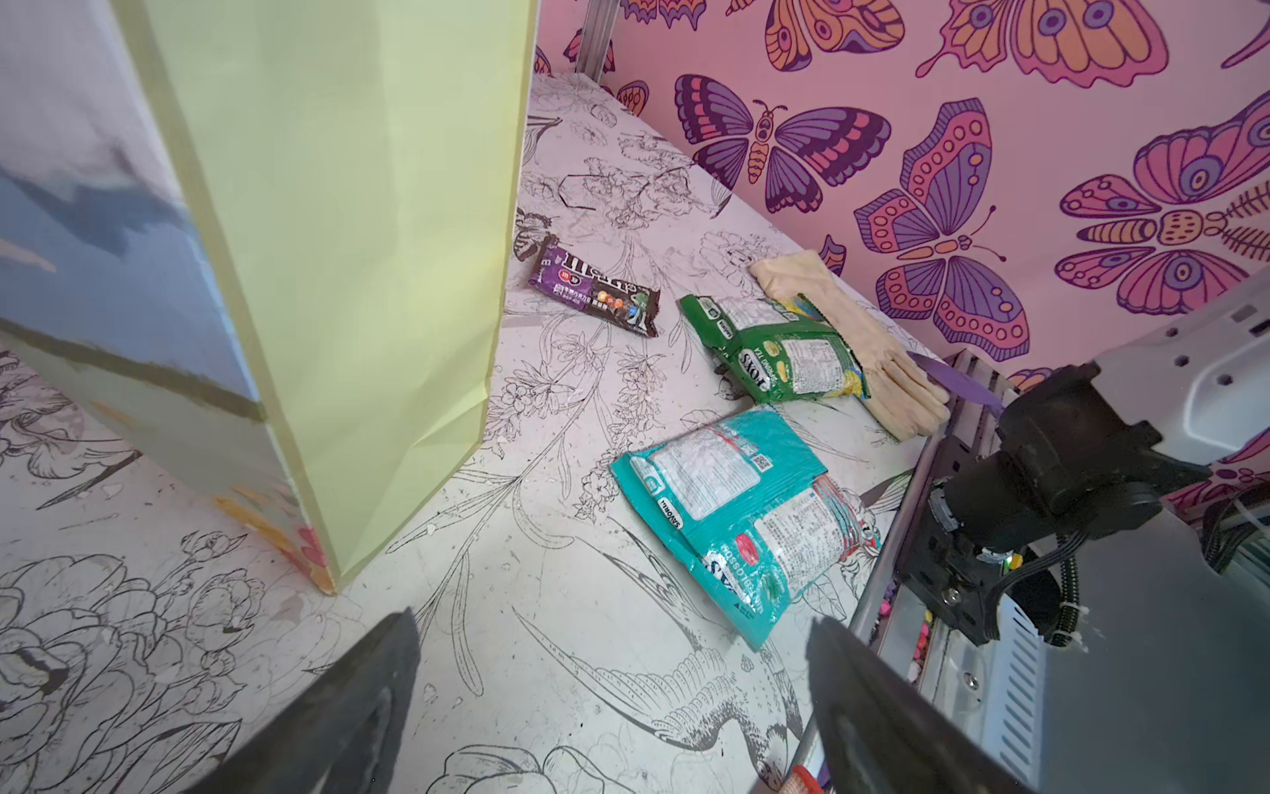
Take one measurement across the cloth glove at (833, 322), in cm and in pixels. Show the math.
True size ≈ 25.0 cm
Endpoints: (773, 258), (936, 432)
Apparent size = √((936 − 773)² + (432 − 258)²) = 238 px
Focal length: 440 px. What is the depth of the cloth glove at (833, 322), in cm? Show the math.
Depth = focal length × true size ÷ apparent size = 440 × 25.0 ÷ 238 = 46.2 cm
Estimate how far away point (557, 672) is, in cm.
23.1
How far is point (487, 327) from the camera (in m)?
0.21
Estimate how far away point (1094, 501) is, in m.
0.28
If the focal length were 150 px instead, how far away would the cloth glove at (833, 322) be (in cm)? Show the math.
Depth = focal length × true size ÷ apparent size = 150 × 25.0 ÷ 238 = 15.8 cm
